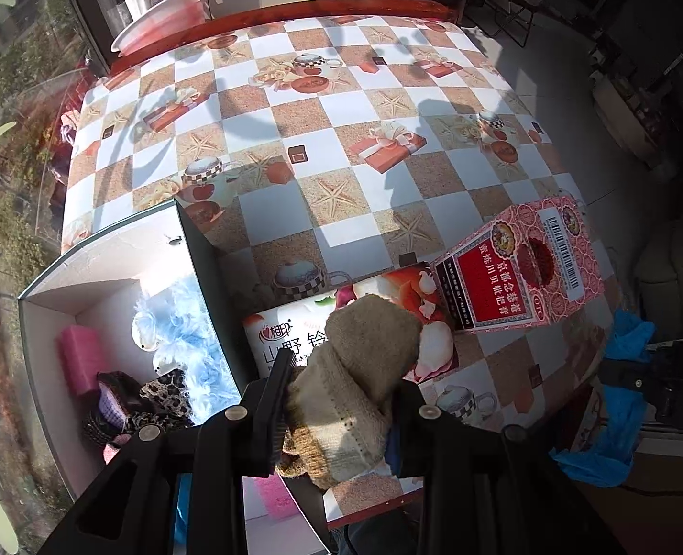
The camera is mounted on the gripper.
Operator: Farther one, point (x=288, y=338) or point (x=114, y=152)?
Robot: Point (x=114, y=152).
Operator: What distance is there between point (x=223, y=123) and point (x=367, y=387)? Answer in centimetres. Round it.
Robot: About 36 cm, straight-line.
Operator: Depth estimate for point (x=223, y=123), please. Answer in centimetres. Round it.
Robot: It's 31 cm away.
